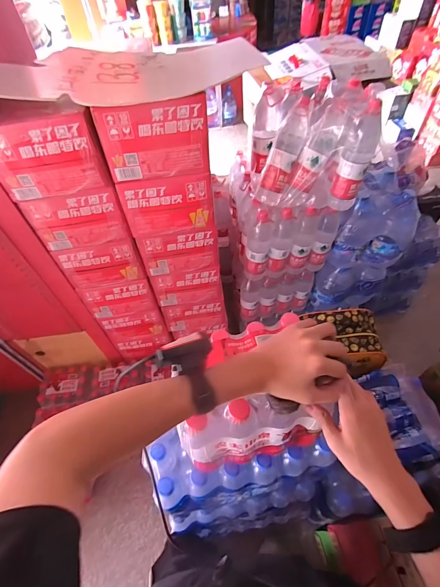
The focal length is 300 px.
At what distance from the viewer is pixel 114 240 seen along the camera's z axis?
96.2 cm

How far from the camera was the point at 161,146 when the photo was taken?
2.501 feet

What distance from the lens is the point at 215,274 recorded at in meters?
1.142

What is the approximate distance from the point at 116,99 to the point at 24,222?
43.5 centimetres

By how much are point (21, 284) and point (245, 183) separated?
894 millimetres

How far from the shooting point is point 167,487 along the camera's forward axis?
0.548 meters

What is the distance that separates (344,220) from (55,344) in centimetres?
134.7

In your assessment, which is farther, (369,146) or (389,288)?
(389,288)

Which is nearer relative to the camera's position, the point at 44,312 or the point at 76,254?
the point at 76,254

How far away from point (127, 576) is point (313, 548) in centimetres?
72.1

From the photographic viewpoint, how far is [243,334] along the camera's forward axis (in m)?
0.490

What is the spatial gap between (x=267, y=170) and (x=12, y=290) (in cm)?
97.1

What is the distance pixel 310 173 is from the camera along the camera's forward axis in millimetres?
942

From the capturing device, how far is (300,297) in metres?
1.411

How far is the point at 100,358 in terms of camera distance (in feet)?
4.971

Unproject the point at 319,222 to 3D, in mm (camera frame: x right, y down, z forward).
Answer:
(363, -260, 1094)

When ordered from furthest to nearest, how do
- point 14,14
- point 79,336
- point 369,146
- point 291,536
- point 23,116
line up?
point 79,336 > point 291,536 > point 14,14 > point 369,146 > point 23,116

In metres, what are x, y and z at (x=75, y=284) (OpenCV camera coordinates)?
(-0.520, -0.032, 1.073)

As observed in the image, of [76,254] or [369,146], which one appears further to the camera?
[76,254]

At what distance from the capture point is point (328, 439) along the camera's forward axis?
402 mm

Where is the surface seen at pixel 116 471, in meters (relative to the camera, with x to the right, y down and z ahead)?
(-0.453, 0.782, 1.316)

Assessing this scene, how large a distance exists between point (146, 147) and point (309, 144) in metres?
0.496

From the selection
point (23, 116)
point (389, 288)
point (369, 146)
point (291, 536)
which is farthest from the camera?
point (389, 288)
